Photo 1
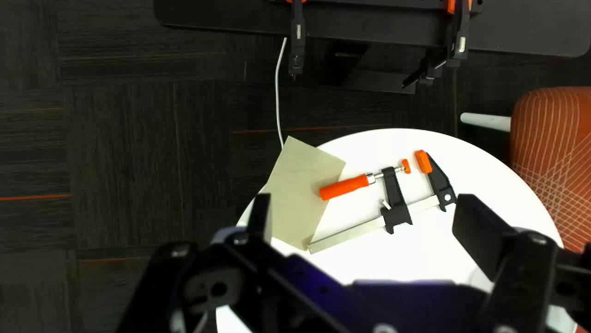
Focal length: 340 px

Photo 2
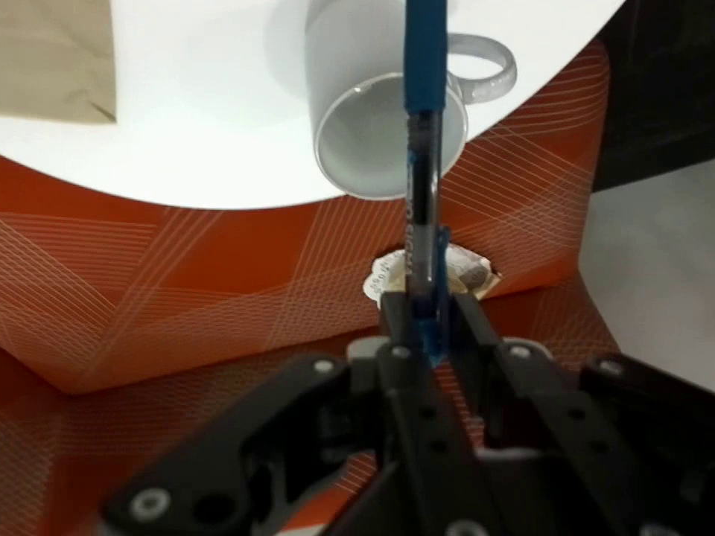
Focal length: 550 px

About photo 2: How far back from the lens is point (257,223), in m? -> 0.88 m
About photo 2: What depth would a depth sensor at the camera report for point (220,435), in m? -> 0.10 m
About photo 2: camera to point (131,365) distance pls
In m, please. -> 1.15 m
